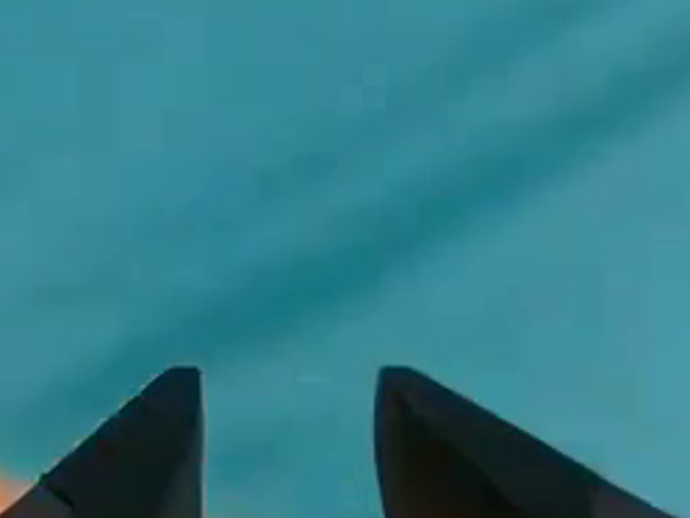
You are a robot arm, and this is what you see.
Please tell me the depth of the spot at pixel <267, 195> as seen from the camera. Measure in m.
roughly 0.189 metres
Farther one, the spot at pixel <148, 67> or the spot at pixel <652, 344>?
the spot at pixel <652, 344>
Quick one: depth of the spot at pixel <685, 203> (m)?
roughly 0.231 metres
What's the depth to the spot at pixel <519, 325> (m)?
roughly 0.213 metres
How far away from the viewer does the spot at pixel <500, 342> sit (m)?
roughly 0.211 metres
Estimate the real-world distance between the spot at pixel <405, 344> and the spot at pixel <500, 342>. Measure in m.
roughly 0.023 metres
